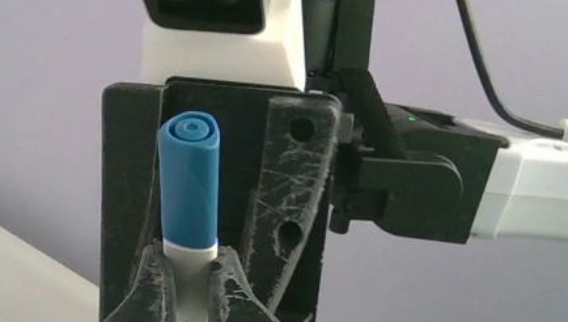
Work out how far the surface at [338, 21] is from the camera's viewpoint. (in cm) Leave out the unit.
26.4
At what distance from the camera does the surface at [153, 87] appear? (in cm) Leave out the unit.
18.6
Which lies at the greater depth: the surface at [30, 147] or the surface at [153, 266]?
surface at [30, 147]
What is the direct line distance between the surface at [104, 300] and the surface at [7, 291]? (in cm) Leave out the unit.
53.3
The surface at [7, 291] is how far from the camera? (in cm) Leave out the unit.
61.3
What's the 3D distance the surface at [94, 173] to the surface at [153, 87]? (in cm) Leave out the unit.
62.3
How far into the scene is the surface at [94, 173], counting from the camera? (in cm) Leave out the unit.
76.7
